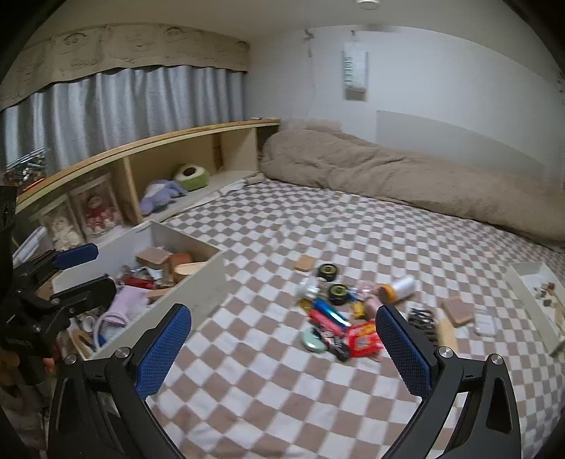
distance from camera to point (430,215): 73.7 centimetres.
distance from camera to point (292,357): 31.7 centimetres.
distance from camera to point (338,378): 27.8 centimetres.
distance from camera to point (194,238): 41.5 centimetres.
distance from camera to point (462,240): 57.5 centimetres.
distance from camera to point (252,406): 24.0 centimetres.
